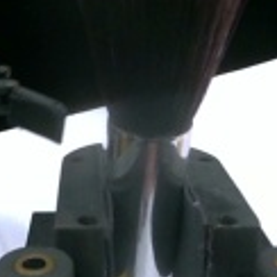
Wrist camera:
> Need the closer of the point at column 28, row 185 and the makeup brush @ column 146, row 167 to the camera.
the makeup brush @ column 146, row 167
> Tell me the distance between the camera and the point at column 155, row 144.
~7.9 centimeters
> What is the true 3D distance from the makeup brush @ column 146, row 167 to the point at column 44, row 123?
~22.4 centimeters
> What's the depth of the point at column 119, row 71 in this frame?
~7.5 centimeters
> Okay, the point at column 44, row 123 versus the point at column 260, row 130: which one's closer to the camera?
the point at column 44, row 123
> I'd like to know the distance between the point at column 255, row 191 and the point at column 28, row 185.
~19.5 centimeters
> If I'm looking through this camera, how far away is the point at column 159, row 126?
~7.8 centimeters
